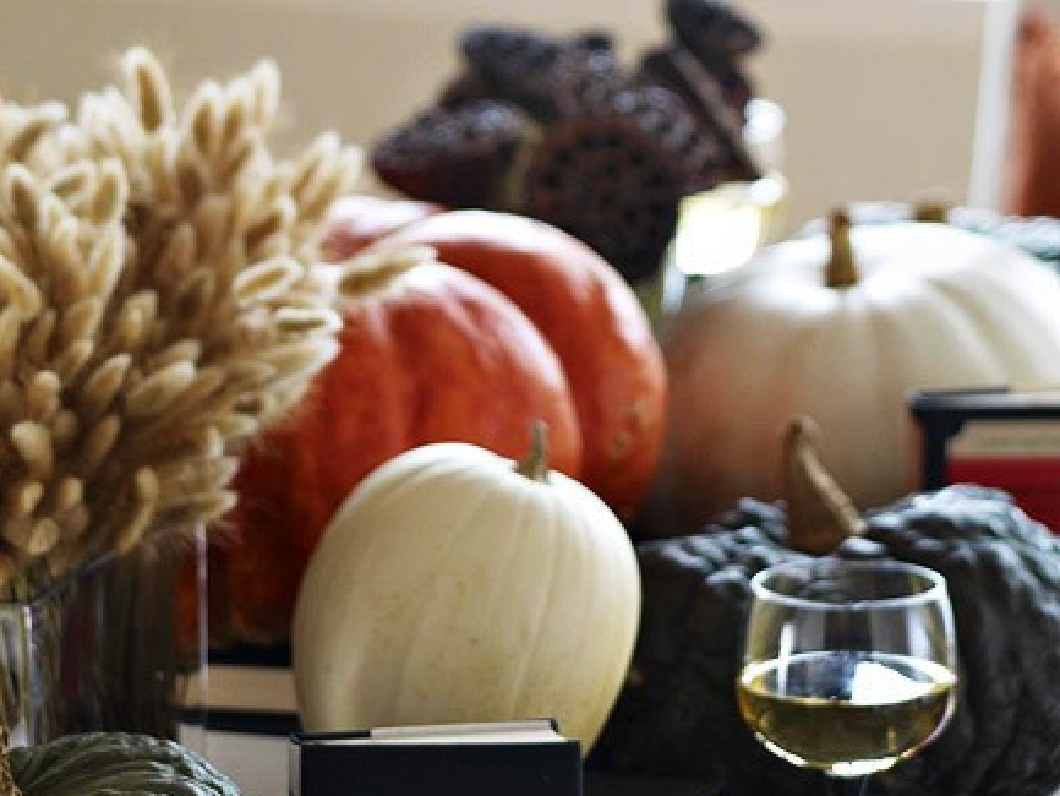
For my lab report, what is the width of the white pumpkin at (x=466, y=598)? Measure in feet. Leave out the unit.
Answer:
0.6
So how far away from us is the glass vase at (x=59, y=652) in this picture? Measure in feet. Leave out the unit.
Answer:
6.3
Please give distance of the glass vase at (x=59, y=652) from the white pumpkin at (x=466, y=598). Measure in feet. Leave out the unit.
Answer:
0.7
